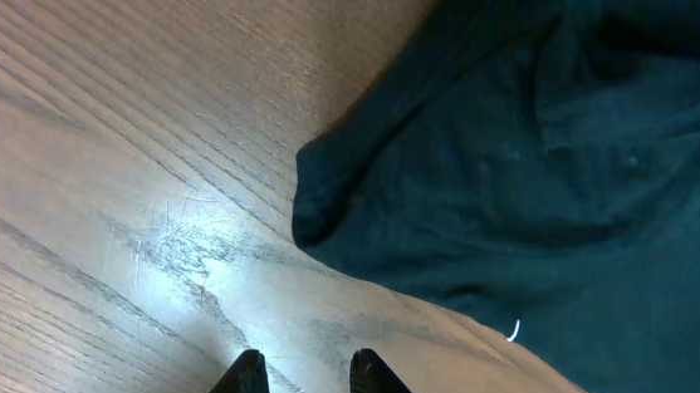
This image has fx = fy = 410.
- sideways move needed to align with the fabric @ (503, 190)?
[A] right by 97 mm
[B] left by 97 mm
- [A]
- After going 200 mm forward, am I still short of the fabric @ (503, 190)?
[A] No
[B] Yes
- [A]
